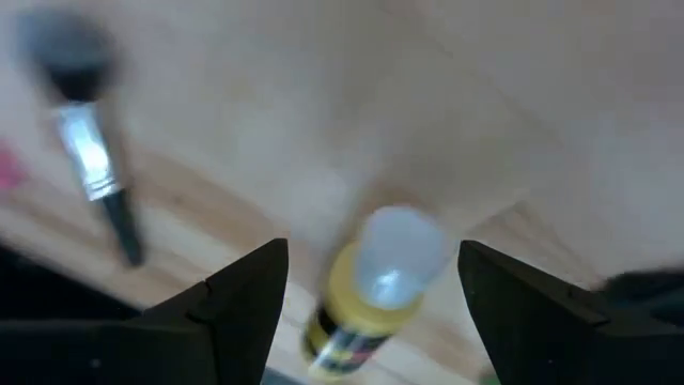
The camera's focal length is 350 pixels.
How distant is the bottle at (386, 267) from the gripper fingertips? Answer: 7 millimetres
